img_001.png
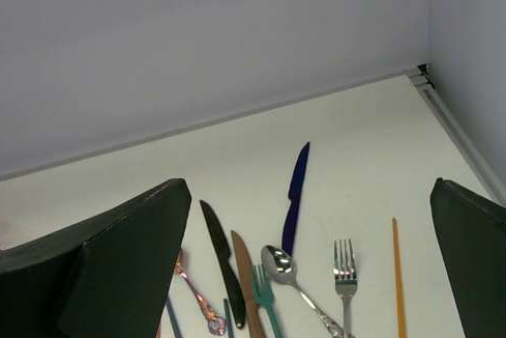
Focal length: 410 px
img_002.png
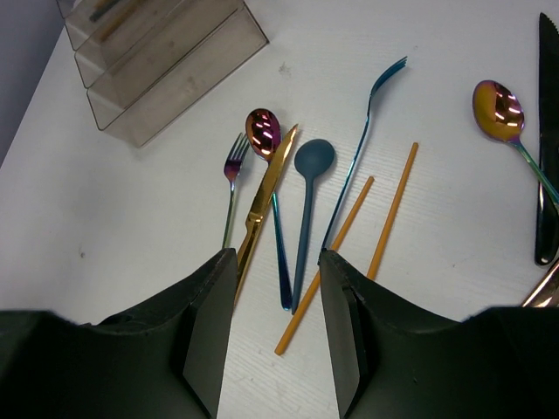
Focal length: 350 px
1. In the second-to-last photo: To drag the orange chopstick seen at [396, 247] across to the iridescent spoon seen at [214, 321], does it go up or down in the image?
down
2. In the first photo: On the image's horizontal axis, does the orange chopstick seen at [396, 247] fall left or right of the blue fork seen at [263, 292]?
right
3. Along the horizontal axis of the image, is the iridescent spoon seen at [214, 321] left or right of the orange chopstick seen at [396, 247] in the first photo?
left
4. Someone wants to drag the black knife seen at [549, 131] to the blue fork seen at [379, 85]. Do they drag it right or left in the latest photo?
left
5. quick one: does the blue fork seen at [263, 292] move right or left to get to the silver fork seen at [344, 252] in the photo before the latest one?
right
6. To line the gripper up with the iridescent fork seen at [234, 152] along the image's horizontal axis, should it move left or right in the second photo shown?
left
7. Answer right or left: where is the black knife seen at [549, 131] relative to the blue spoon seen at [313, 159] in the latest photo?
right
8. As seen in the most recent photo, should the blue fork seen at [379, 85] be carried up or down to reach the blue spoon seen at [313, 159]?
down
